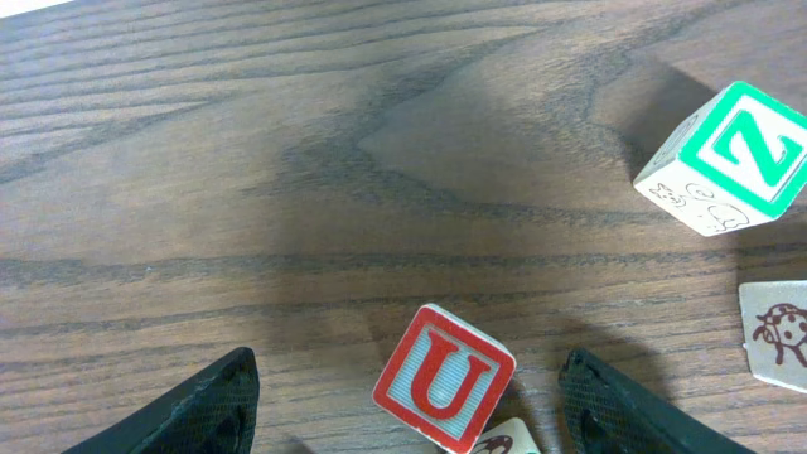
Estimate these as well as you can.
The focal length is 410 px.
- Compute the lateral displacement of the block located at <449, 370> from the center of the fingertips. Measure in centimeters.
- Right by 1.3 cm
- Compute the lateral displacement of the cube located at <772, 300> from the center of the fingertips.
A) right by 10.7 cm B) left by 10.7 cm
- A)
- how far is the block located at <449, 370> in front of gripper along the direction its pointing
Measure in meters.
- 0.011 m
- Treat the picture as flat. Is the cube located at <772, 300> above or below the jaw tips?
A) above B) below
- A)
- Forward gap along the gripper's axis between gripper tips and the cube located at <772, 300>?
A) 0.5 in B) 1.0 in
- B)
